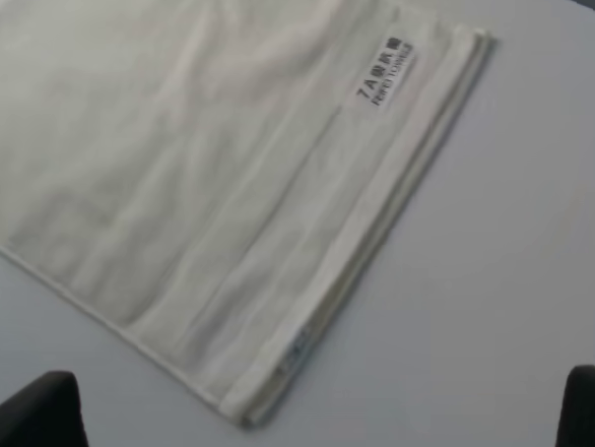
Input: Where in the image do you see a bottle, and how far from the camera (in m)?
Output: I don't see any bottle in this image.
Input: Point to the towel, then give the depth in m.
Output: (180, 157), 0.469 m
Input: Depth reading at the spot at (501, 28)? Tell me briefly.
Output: The camera is 0.488 m from the spot at (501, 28).
